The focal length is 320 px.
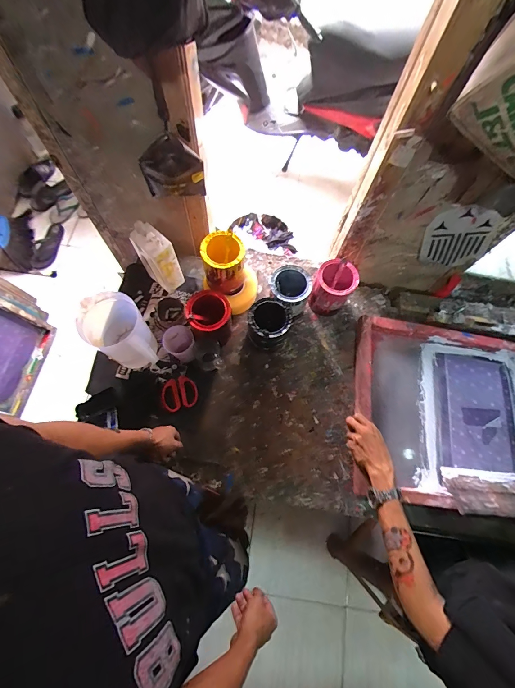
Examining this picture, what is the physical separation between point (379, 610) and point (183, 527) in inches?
50.71

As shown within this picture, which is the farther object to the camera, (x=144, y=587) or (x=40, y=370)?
(x=40, y=370)

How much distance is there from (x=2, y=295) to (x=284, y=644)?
5.748ft

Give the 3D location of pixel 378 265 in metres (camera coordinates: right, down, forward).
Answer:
(0.381, -0.246, 1.005)

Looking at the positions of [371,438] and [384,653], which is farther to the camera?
[384,653]

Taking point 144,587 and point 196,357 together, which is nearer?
point 144,587

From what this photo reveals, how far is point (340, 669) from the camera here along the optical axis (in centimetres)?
117.0

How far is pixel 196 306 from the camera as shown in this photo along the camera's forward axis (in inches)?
35.51

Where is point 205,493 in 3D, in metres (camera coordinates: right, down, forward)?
(-0.128, 0.366, 0.785)

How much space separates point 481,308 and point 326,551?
41.95 inches

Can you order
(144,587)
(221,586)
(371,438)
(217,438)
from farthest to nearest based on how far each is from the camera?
(217,438) → (371,438) → (221,586) → (144,587)

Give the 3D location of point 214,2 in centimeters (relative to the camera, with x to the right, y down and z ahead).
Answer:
(-14.2, -111.3, 104.0)

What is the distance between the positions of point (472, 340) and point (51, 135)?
1183 mm

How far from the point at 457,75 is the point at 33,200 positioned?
6.934 feet

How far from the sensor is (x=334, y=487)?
804 mm

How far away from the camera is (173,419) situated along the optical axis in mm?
834

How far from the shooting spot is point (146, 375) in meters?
0.86

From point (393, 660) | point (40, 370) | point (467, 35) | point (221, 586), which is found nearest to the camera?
point (467, 35)

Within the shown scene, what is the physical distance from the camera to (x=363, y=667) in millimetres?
1196

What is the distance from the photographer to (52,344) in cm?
151.9

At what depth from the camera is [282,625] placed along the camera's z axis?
120.1 cm

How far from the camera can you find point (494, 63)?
0.40m

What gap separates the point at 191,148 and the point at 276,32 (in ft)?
6.75
